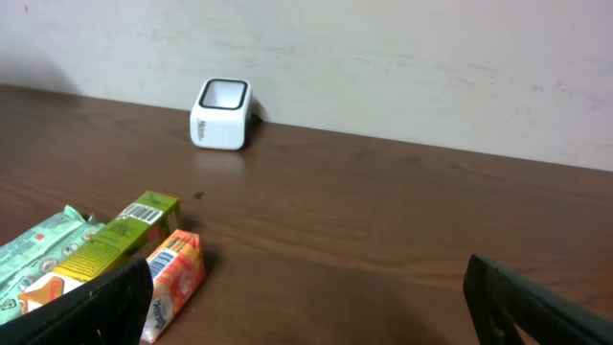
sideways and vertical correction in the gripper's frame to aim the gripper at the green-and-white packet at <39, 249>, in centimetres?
Left 23 cm; down 10 cm
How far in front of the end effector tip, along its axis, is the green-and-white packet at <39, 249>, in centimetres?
Around 14 cm
